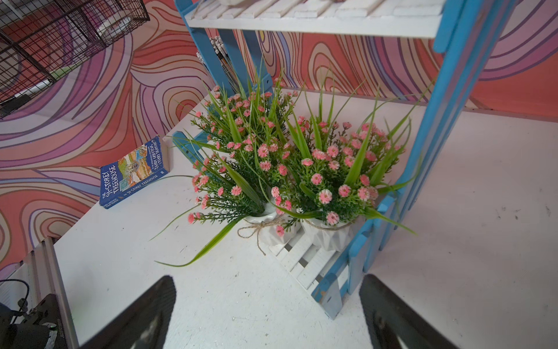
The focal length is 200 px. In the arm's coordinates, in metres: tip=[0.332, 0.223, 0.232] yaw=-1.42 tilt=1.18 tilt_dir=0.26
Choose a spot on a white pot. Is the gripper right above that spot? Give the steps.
White pot: pixel (330, 239)
Where the gripper would land: (315, 328)
Error right in the image ≈ 0.036 m
Error up in the image ≈ 0.079 m
Image right, in the arm's axes = (cos(yaw), sin(yaw)) = (cos(-1.42), sin(-1.42)) = (0.150, -0.989)
Image up, in the arm's axes = (-sin(yaw), cos(yaw)) = (0.989, 0.150)
Move = error right · image right + error up · image up = 0.036 · (0.150, -0.989) + 0.079 · (0.989, 0.150) = (0.084, -0.024) m
New position = tip + move = (0.332, 0.223) + (0.084, -0.024) = (0.416, 0.199) m
Distance to move = √(0.084² + (-0.024)²) = 0.087 m
Lined up (within 0.02 m)? 0.087 ≥ 0.02, so no
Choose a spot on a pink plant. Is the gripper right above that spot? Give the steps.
Pink plant: pixel (326, 197)
Where the gripper would land: (315, 328)
Error right in the image ≈ 0.037 m
Error up in the image ≈ 0.070 m
Image right, in the arm's axes = (cos(yaw), sin(yaw)) = (cos(-1.42), sin(-1.42)) = (0.150, -0.989)
Image up, in the arm's axes = (-sin(yaw), cos(yaw)) = (0.989, 0.150)
Move = error right · image right + error up · image up = 0.037 · (0.150, -0.989) + 0.070 · (0.989, 0.150) = (0.075, -0.026) m
New position = tip + move = (0.332, 0.223) + (0.075, -0.026) = (0.407, 0.197) m
Distance to move = √(0.075² + (-0.026)²) = 0.079 m
Lined up (within 0.02 m)? 0.079 ≥ 0.02, so no
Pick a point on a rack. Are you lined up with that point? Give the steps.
Rack: pixel (463, 24)
Where the gripper would land: (315, 328)
Error right in the image ≈ 0.097 m
Error up in the image ≈ 0.071 m
Image right, in the arm's axes = (cos(yaw), sin(yaw)) = (cos(-1.42), sin(-1.42)) = (0.150, -0.989)
Image up, in the arm's axes = (-sin(yaw), cos(yaw)) = (0.989, 0.150)
Move = error right · image right + error up · image up = 0.097 · (0.150, -0.989) + 0.071 · (0.989, 0.150) = (0.085, -0.085) m
New position = tip + move = (0.332, 0.223) + (0.085, -0.085) = (0.417, 0.138) m
Distance to move = √(0.085² + (-0.085)²) = 0.120 m
Lined up (within 0.02 m)? 0.120 ≥ 0.02, so no
